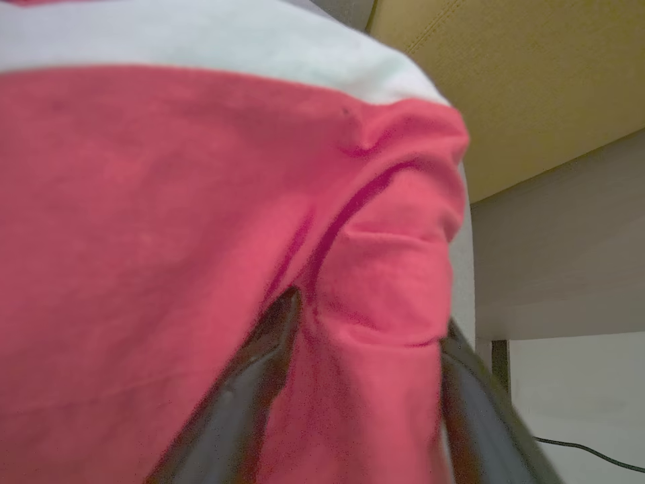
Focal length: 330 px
Depth of the spot at pixel x=588, y=390 from the viewer?
(A) 33.3 cm
(B) 54.9 cm

B

Estimate the distance that separates the spot at pixel x=489, y=252 and the spot at pixel x=613, y=426.
(A) 21.2 cm
(B) 38.1 cm

B

Which sits closer to the camera, the spot at pixel x=539, y=99 or the spot at pixel x=600, y=20, in this frame?
(A) the spot at pixel x=600, y=20
(B) the spot at pixel x=539, y=99

A

Need depth of the spot at pixel x=489, y=252 from the camera.
(A) 53.8 cm
(B) 35.7 cm

A

